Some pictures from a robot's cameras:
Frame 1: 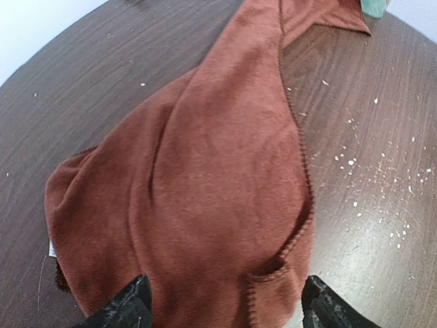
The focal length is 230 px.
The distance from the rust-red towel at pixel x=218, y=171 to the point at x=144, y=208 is 2.6 in.
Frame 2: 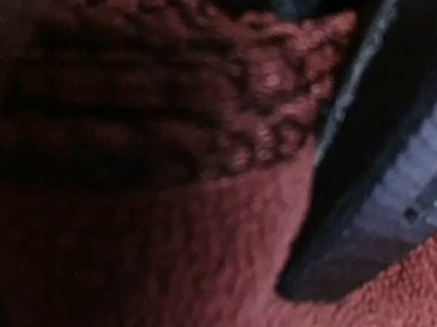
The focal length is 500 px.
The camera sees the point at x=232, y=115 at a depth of 1.7 in.
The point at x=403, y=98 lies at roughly 1.4 in from the camera.
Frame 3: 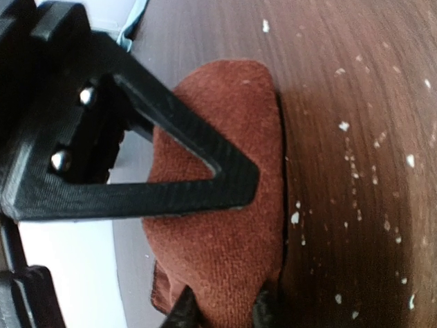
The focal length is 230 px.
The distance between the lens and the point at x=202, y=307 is 2.7 in.
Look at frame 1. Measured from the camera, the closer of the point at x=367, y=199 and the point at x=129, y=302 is the point at x=129, y=302.
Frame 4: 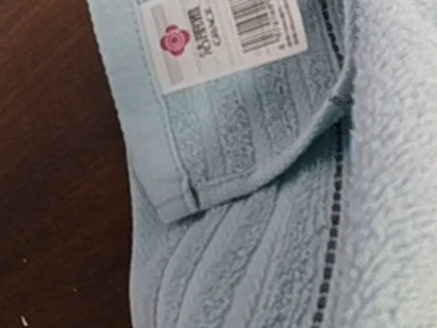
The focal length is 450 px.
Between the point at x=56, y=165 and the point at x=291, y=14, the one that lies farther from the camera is the point at x=56, y=165.
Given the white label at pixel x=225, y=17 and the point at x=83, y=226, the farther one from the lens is the point at x=83, y=226.
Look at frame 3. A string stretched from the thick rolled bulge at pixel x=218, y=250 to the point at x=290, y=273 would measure 1.8 in.
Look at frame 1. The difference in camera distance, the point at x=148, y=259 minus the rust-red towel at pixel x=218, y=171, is -1.2 in.
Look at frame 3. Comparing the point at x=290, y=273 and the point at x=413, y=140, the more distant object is the point at x=290, y=273.
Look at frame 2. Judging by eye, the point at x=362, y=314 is 2.3 in from the camera.
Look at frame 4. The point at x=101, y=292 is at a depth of 5.8 in.
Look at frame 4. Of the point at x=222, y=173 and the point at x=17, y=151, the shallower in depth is the point at x=222, y=173.
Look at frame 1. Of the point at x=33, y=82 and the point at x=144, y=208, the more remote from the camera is the point at x=33, y=82.
